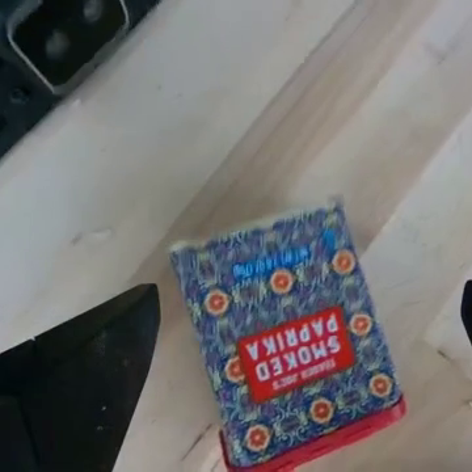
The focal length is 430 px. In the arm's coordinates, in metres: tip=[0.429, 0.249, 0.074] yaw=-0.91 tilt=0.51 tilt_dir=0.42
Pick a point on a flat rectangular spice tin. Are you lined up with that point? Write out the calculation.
Flat rectangular spice tin: at (290, 342)
Going straight down, the gripper lands at: (299, 305)
Error right in the picture ≈ -0.003 m
Error up in the picture ≈ -0.013 m
Picture right, in the arm's axes = (cos(yaw), sin(yaw)) = (cos(-0.91), sin(-0.91)) = (0.614, -0.790)
Picture up, in the arm's axes = (-sin(yaw), cos(yaw)) = (0.790, 0.614)
Move = error right × picture right + error up × picture up = -0.003 × (0.614, -0.790) + (-0.013) × (0.790, 0.614) = (-0.012, -0.006) m
Target = tip + move = (0.429, 0.249) + (-0.012, -0.006) = (0.417, 0.243) m
Distance to move = √((-0.012)² + (-0.006)²) = 0.013 m
Lined up (within 0.02 m)? 0.013 < 0.02, so yes
